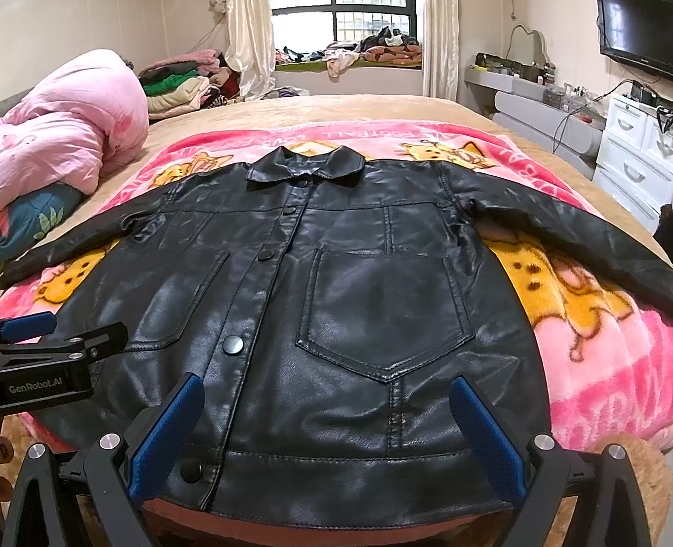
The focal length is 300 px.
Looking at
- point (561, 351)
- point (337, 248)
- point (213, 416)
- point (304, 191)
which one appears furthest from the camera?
point (304, 191)

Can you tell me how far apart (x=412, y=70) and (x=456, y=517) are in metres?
3.139

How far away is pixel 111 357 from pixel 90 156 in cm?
77.5

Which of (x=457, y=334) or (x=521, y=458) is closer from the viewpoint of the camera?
(x=521, y=458)

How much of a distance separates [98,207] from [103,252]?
0.308m

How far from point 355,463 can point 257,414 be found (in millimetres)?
69

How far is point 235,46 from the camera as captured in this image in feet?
6.711

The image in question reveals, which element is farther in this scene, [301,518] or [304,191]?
[304,191]

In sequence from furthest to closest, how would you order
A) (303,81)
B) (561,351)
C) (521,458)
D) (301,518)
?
1. (303,81)
2. (561,351)
3. (301,518)
4. (521,458)

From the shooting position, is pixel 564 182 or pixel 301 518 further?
pixel 564 182

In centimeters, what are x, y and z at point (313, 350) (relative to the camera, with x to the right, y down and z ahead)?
(-1.6, 5.3, 20.5)

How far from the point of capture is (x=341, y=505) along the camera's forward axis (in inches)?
5.01

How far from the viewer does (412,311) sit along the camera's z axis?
0.231m

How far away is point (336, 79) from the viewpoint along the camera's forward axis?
2493 millimetres

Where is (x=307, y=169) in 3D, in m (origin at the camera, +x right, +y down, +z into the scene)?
(-0.049, -0.182, 0.504)

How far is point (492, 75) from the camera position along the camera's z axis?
186.2 centimetres

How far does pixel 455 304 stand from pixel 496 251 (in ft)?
0.443

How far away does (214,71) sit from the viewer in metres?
1.875

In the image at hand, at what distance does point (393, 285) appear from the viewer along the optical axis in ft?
0.851

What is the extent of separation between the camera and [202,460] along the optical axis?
0.148m

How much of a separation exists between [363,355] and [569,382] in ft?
0.551

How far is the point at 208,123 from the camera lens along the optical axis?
1200 mm

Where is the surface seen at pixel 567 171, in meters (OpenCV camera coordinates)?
(0.609, -0.282, 0.596)
